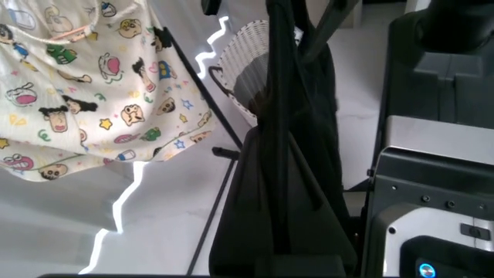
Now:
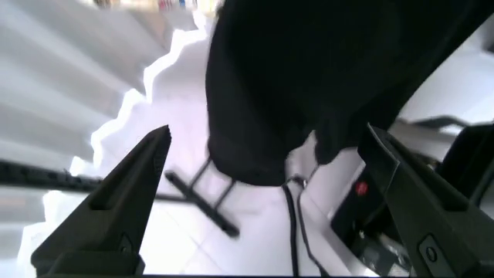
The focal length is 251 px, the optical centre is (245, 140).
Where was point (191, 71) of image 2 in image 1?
[153, 190]
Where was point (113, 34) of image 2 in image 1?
[70, 181]
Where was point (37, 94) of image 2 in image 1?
out of view
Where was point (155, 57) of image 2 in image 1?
[116, 187]
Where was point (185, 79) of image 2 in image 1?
[149, 199]
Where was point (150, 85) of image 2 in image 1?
[115, 214]
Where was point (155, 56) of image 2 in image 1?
[116, 186]
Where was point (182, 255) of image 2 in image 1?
out of view
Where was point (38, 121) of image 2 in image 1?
out of view
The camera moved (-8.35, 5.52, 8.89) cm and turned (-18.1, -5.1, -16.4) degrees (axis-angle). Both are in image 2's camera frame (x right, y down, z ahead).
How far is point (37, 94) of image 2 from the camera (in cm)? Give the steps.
Same point in image 1: out of view, so can't triangulate
Estimated depth ≈ 86.5 cm
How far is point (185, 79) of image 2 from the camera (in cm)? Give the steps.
Same point in image 1: (149, 199)
Lens distortion: small
Corrected for the turn = (149, 199) rotated by (18.1, 5.1, 16.4) degrees = (173, 94)
Parallax in y = 94 - 79 = 15 px
Pixels from centre = 94 - 140 = -46 px
Depth = (focal length · move down - pixels from centre · move ahead) / parallax = (251 · 5.52 - (-46) · 8.89) / 15 = (1385.52 - (-408.94)) / 15 = 1794.46 / 15 = 119.6 cm
